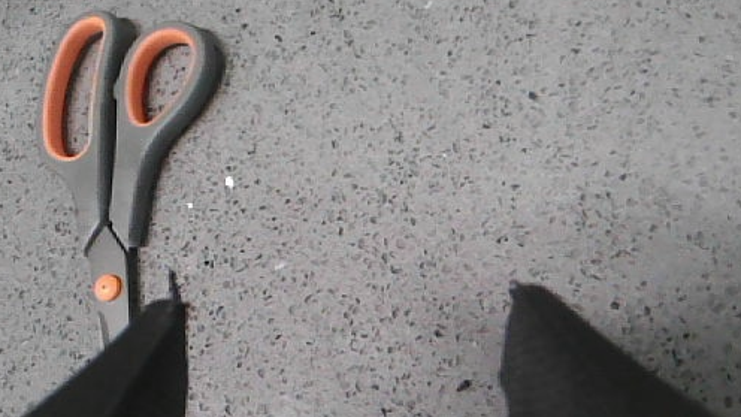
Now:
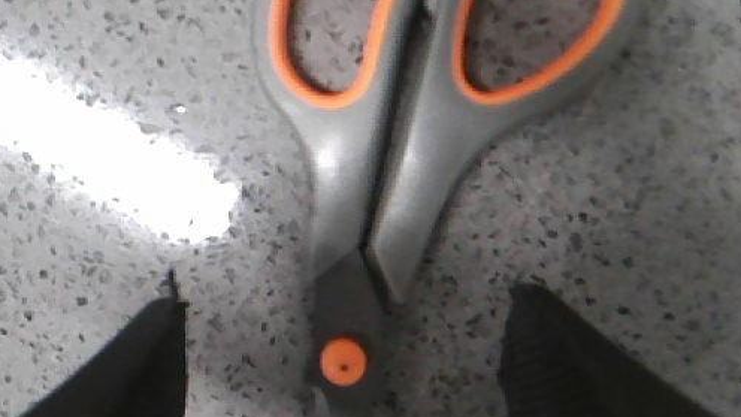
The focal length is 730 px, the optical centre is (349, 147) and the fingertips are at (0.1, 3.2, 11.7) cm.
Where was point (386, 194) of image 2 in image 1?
[111, 190]
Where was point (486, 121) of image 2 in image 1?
[149, 133]
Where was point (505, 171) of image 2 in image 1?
[183, 161]
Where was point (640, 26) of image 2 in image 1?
[230, 68]
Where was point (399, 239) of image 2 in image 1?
[120, 209]
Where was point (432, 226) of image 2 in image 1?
[139, 197]
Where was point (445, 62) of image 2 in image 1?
[125, 115]
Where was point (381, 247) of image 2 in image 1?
[113, 217]
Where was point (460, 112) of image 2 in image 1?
[136, 134]
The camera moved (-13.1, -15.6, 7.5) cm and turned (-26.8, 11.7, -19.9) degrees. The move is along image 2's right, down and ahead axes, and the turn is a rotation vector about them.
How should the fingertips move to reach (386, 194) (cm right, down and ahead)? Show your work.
Same point in image 1: (111, 190)
Lens distortion: small
Corrected for the turn = (111, 190) rotated by (26.8, -11.7, 19.9) degrees = (-43, -317)
Parallax in y = -317 - 194 = -511 px
Pixels from centre = -317 - 147 = -464 px
Depth = (focal length · move down - pixels from centre · move ahead) / parallax = (730 · (-15.6) - (-464) · 7.5) / (-511) = (-11388 - (-3480)) / (-511) = -7908 / (-511) = 15.5 cm
Right of the camera = (x - centre x) · depth / focal length = (386 - 349) · 15.5 / 730 = 0.8 cm
Down from the camera = (y - centre y) · depth / focal length = (194 - 147) · 15.5 / 730 = 1.0 cm
Offset = (right, down, depth) - fingertips = (0.8, 1.0, 15.5) - (0.1, 3.2, 11.7) = (0.7, -2.2, 3.8) cm
Between the fingers? no
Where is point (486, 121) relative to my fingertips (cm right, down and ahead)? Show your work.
Same point in image 1: (149, 133)
Lens distortion: small
Corrected for the turn = (149, 133) rotated by (26.8, -11.7, 19.9) degrees = (19, -374)
Parallax in y = -374 - 121 = -495 px
Pixels from centre = -374 - 147 = -521 px
Depth = (focal length · move down - pixels from centre · move ahead) / parallax = (730 · (-15.6) - (-521) · 7.5) / (-495) = (-11388 - (-3907.5)) / (-495) = -7480.5 / (-495) = 15.1 cm
Right of the camera = (x - centre x) · depth / focal length = (486 - 349) · 15.1 / 730 = 2.8 cm
Down from the camera = (y - centre y) · depth / focal length = (121 - 147) · 15.1 / 730 = -0.5 cm
Offset = (right, down, depth) - fingertips = (2.8, -0.5, 15.1) - (0.1, 3.2, 11.7) = (2.7, -3.7, 3.4) cm
Between the fingers? no
